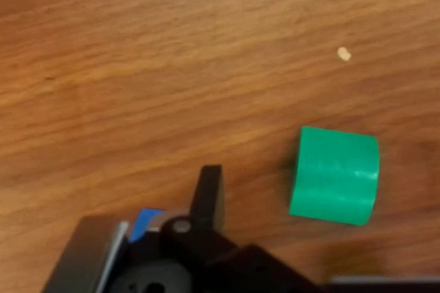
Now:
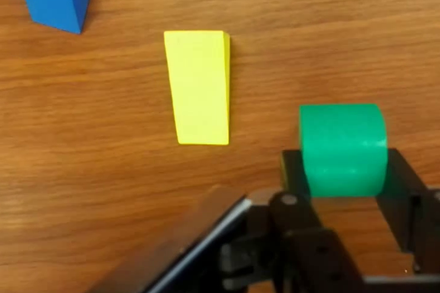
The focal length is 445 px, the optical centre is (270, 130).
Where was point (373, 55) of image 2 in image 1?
out of view
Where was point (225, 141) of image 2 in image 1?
out of view
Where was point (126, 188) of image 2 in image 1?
out of view
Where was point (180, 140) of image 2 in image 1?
out of view
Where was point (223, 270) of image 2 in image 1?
on the gripper
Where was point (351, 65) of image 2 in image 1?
out of view
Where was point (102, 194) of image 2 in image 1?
out of view
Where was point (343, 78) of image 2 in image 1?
out of view
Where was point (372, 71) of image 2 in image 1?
out of view
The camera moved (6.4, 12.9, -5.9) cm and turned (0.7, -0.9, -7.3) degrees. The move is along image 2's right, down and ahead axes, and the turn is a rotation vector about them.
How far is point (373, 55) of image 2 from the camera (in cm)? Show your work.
In image 1: out of view, so can't triangulate
Depth by eye ≈ 24.6 cm
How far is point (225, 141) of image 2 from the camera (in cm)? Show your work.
In image 1: out of view, so can't triangulate
Depth by eye ≈ 25.9 cm
